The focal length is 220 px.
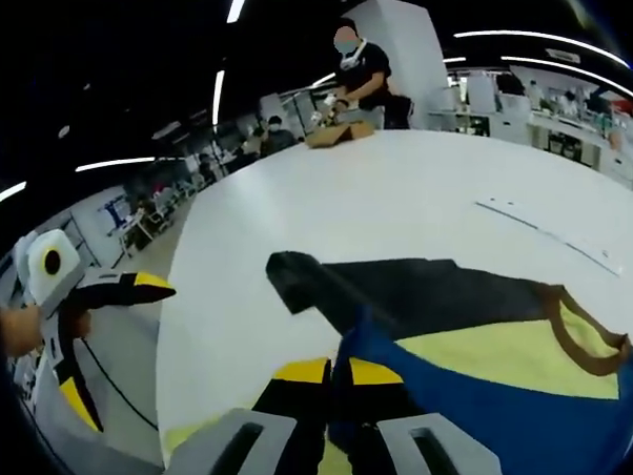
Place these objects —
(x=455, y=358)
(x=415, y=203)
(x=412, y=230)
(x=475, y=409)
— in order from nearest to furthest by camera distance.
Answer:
1. (x=475, y=409)
2. (x=455, y=358)
3. (x=412, y=230)
4. (x=415, y=203)

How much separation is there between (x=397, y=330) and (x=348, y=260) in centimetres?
13.0

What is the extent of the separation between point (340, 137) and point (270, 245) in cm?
92.9

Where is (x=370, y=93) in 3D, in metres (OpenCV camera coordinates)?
(0.309, -0.898, 1.135)

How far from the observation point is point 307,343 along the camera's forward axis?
20.4 cm

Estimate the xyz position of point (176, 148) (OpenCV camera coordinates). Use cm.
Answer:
(-336.5, -217.1, 425.9)

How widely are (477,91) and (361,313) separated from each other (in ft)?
7.77

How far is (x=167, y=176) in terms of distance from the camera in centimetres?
435.4

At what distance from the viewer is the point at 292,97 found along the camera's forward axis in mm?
4892

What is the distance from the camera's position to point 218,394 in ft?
0.57

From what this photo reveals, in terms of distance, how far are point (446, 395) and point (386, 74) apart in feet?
5.00

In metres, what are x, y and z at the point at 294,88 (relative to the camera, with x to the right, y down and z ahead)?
(-0.623, -3.838, 4.801)

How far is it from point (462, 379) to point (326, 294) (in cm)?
16.7

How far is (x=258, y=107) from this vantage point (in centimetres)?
474.4

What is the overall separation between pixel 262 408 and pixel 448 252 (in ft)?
0.86

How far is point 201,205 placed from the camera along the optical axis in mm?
980

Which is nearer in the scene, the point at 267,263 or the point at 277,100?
the point at 267,263

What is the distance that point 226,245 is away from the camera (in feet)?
1.53

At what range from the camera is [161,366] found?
221 millimetres

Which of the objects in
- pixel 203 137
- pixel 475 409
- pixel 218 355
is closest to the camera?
pixel 475 409

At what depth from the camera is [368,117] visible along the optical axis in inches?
48.94

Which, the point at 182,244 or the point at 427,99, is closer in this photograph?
the point at 182,244
